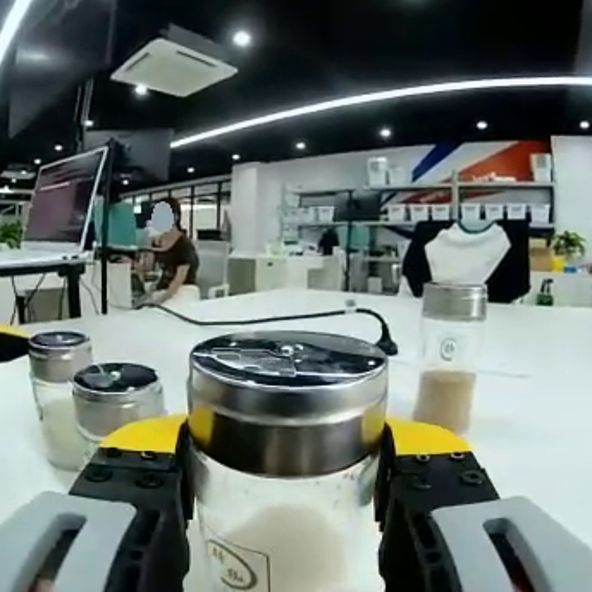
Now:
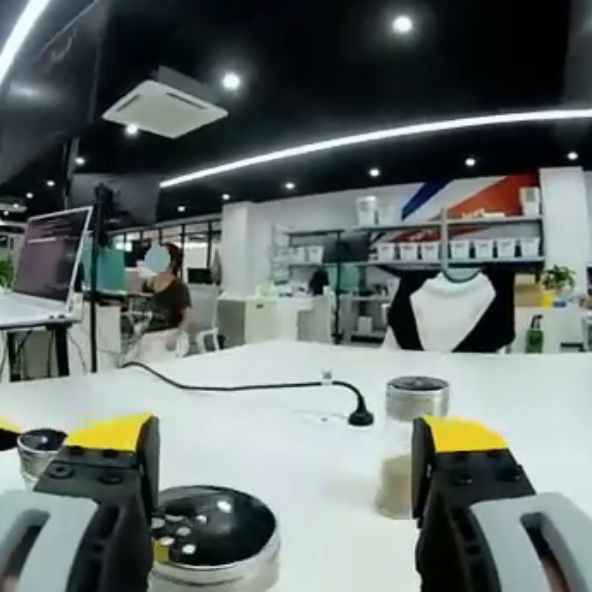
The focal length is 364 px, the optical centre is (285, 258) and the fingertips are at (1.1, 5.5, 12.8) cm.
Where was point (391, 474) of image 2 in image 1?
[435, 383]
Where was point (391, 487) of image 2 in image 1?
[433, 397]
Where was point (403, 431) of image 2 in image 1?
[438, 349]
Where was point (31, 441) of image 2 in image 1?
[44, 340]
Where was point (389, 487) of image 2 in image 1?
[431, 399]
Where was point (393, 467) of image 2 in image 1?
[436, 376]
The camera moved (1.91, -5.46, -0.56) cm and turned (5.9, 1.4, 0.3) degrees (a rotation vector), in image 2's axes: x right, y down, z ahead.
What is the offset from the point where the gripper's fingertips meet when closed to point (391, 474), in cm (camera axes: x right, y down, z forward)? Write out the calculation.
Same point in image 1: (435, 383)
Lens distortion: too large to triangulate
Depth ≈ 25.5 cm
Right of the camera ≈ 8.8 cm
Down from the camera ≈ 18.0 cm
From the fingertips = (right, down, depth) − fingertips = (8.8, 18.0, 25.5) − (1.1, 5.5, 12.8) = (7.7, 12.5, 12.7) cm
If I closed now, would that point be between the fingertips? no
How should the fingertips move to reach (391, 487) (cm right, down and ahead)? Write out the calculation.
Same point in image 1: (433, 397)
Lens distortion: too large to triangulate
Depth ≈ 25.1 cm
Right of the camera ≈ 8.8 cm
Down from the camera ≈ 19.3 cm
From the fingertips = (right, down, depth) − fingertips = (8.8, 19.3, 25.1) − (1.1, 5.5, 12.8) = (7.7, 13.8, 12.3) cm
If I closed now, would that point be between the fingertips? no
